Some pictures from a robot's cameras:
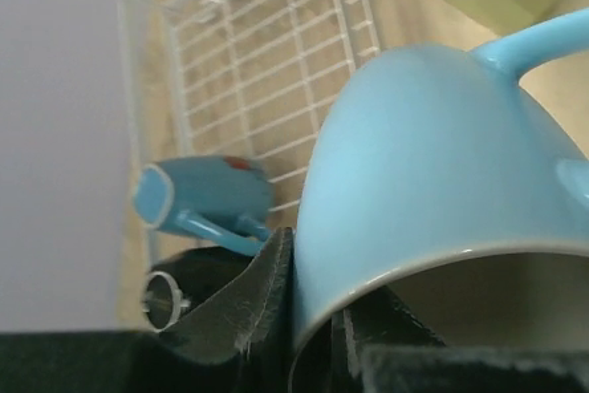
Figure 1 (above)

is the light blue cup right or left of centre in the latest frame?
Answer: right
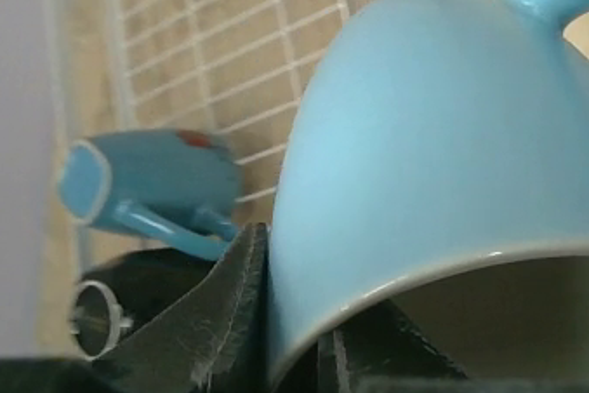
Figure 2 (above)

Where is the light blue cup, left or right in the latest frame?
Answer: right
